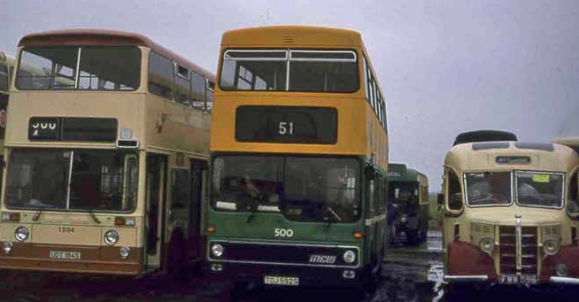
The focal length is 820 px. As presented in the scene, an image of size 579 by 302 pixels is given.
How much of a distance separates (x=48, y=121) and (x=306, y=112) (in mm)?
4397

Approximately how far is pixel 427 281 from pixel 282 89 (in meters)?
7.60

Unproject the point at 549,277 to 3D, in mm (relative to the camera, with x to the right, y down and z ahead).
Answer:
(4095, 1995, 12926)

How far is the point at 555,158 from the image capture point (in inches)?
560

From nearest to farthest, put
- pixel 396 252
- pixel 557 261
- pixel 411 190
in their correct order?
1. pixel 557 261
2. pixel 396 252
3. pixel 411 190

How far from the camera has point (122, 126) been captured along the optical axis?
44.9ft

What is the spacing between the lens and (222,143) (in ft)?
43.6

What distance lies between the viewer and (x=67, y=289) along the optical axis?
15019 mm

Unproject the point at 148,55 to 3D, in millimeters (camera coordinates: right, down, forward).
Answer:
(-2424, -1641, 14011)

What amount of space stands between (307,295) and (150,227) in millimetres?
3286

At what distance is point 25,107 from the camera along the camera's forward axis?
1389 cm

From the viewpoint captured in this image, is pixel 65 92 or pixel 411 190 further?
pixel 411 190

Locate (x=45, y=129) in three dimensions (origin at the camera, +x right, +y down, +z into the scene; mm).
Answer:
(-4121, -359, 13762)

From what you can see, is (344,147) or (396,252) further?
(396,252)

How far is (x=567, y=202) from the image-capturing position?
13.9 metres

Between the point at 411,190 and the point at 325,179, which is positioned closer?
the point at 325,179

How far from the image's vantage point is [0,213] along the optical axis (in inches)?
536

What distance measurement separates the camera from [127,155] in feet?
45.0

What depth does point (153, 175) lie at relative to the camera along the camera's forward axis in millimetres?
14912

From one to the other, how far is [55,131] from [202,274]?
6.18 metres

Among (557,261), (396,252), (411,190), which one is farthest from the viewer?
(411,190)

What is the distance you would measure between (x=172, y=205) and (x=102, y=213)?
2.23 meters

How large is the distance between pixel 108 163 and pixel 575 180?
8.07 meters
